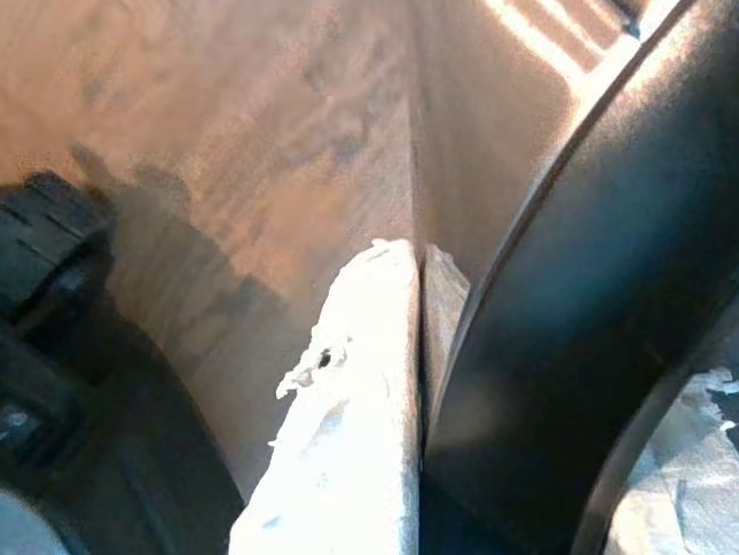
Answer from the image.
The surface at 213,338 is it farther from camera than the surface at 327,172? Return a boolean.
true
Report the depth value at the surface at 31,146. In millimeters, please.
Somewhere near 533 millimetres.
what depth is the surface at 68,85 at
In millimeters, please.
Somewhere near 504 millimetres.
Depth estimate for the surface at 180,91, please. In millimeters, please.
Looks like 490 millimetres.
